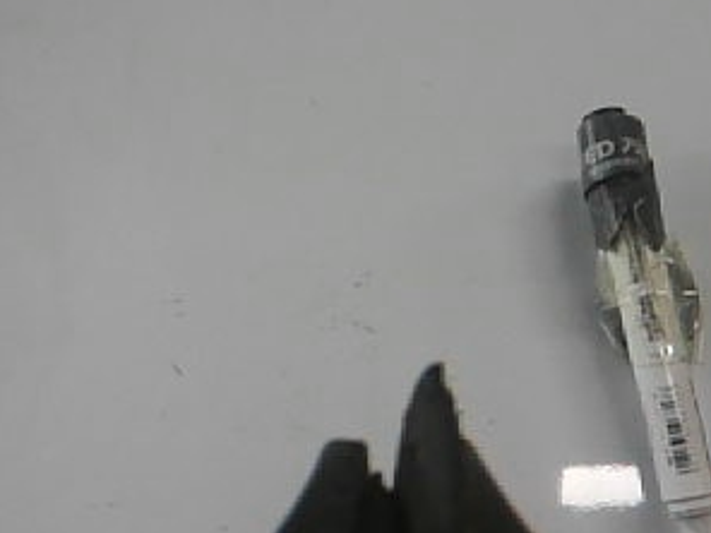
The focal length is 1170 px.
Prompt: Work out how far the spot at pixel column 94, row 210 is from the camera's viewpoint. Reply in plain English.
Response: 0.375 metres from the camera.

Prompt: Looking at this photo, what's the depth of the spot at pixel column 577, row 82? Reply in plain English.
Response: I'd say 0.369 metres.

Prompt: So how far away from us is the spot at pixel column 294, row 135 in this picture? Reply in plain English.
Response: 0.374 metres or so.

Prompt: Estimate, in the real 3D scene, the distance from the spot at pixel column 1, row 42 to the spot at pixel column 94, row 210. Reply in plain English.
Response: Estimated: 0.067 metres.

Prompt: How far is the spot at pixel column 419, row 92 from where the picture was taken? Reply in plain English.
Response: 0.373 metres or so.

Prompt: please estimate depth for the spot at pixel column 1, row 42
Reply in plain English.
Response: Around 0.391 metres.

Prompt: Is the spot at pixel column 532, row 361 in excess of 0.86 metres from the lens?
Response: No

Prompt: Any idea how far the spot at pixel column 532, row 361 is from the spot at pixel column 294, row 135? Reply in plain English.
Response: 0.103 metres or so.

